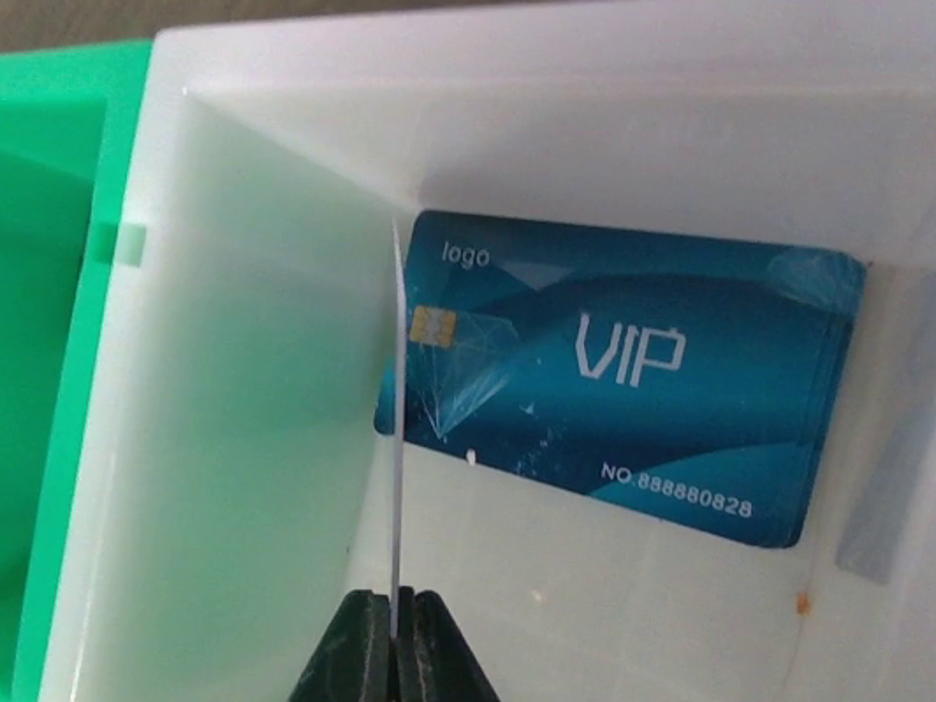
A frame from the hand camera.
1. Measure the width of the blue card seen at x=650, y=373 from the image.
5.4 cm
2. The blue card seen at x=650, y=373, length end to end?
8.7 cm
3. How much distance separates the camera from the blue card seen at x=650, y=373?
13.3 cm
